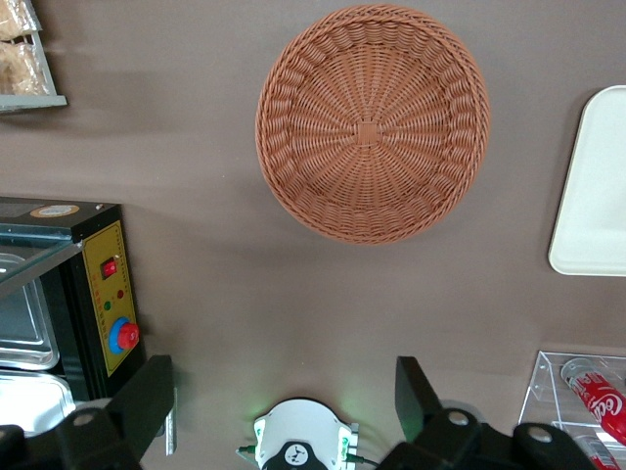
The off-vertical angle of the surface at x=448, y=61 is 27°.
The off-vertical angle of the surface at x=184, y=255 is 90°.
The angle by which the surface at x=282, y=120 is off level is 54°.
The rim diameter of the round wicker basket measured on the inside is 27.4 centimeters.
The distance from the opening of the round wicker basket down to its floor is 4.9 centimeters.
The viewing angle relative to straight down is 21°.
